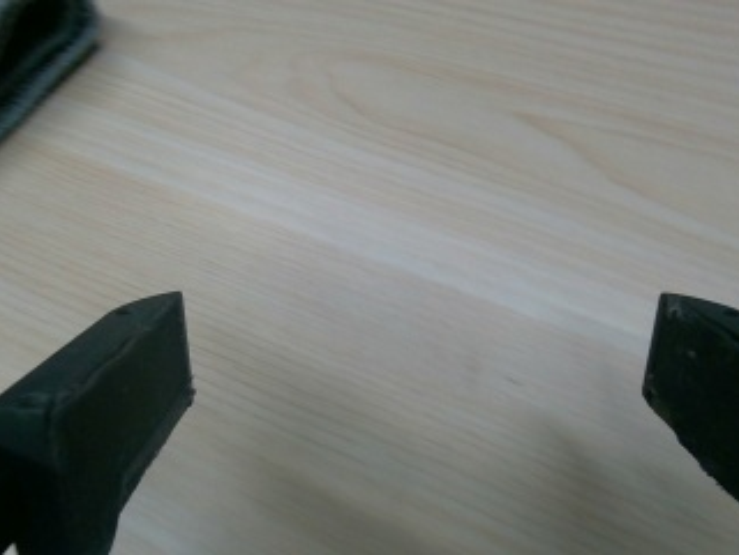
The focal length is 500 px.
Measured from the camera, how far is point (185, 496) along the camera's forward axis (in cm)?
10.9

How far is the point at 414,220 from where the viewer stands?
5.65 inches

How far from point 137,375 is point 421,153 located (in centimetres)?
11.2

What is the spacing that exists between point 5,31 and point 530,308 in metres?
0.175

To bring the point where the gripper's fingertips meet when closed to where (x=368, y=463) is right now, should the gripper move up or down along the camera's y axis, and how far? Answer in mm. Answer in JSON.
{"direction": "down", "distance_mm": 35}

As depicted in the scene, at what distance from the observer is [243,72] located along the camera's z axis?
0.587 ft

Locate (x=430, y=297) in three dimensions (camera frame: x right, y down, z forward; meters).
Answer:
(0.016, 0.005, 0.131)

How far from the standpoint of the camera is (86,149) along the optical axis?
0.534 feet

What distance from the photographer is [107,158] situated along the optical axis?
0.526ft

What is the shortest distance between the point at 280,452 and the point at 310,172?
8.2 cm

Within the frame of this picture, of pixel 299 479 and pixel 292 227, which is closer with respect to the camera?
pixel 299 479

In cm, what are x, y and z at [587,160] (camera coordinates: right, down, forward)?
(6.7, -3.6, 15.3)

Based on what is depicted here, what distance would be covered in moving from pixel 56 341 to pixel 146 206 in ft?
0.148

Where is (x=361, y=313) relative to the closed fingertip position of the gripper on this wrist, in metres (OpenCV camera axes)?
(-0.012, 0.003, 0.017)

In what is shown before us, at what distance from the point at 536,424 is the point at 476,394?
0.048ft

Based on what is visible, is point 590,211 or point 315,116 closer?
point 590,211

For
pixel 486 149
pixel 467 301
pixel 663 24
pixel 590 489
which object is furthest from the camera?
pixel 663 24

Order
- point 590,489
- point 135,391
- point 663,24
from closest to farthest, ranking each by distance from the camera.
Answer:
point 135,391
point 590,489
point 663,24

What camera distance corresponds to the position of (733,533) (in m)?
0.102

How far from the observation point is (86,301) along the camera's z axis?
0.134 m

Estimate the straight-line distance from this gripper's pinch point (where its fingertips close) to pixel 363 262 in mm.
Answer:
29

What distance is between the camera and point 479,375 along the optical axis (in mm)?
120

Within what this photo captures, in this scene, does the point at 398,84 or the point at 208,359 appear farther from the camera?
the point at 398,84

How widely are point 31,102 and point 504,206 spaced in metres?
0.160

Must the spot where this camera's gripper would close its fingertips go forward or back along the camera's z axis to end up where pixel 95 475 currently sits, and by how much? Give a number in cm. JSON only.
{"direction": "back", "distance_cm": 5.1}

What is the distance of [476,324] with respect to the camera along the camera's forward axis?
0.416 ft

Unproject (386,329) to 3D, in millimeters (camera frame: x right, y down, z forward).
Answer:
(4, 13, 127)
